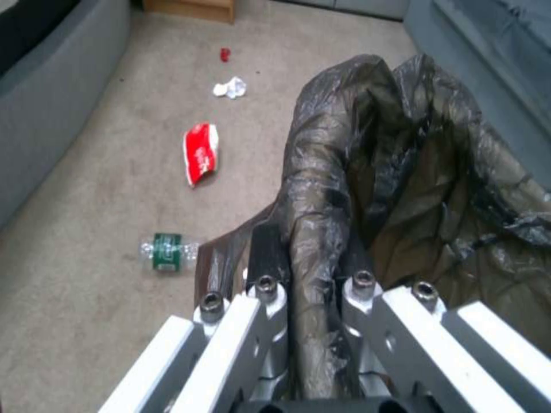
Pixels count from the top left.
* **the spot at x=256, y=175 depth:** 81 cm
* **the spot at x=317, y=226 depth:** 12 cm
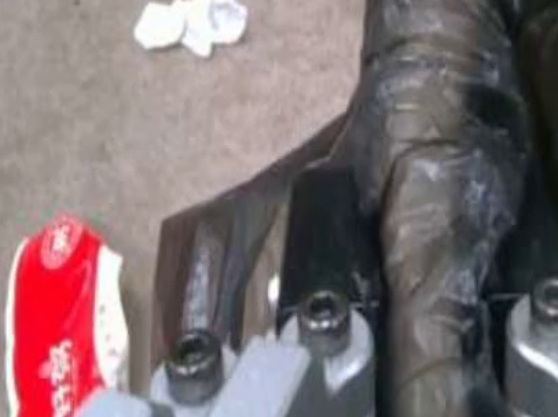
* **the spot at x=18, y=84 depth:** 67 cm
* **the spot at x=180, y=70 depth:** 69 cm
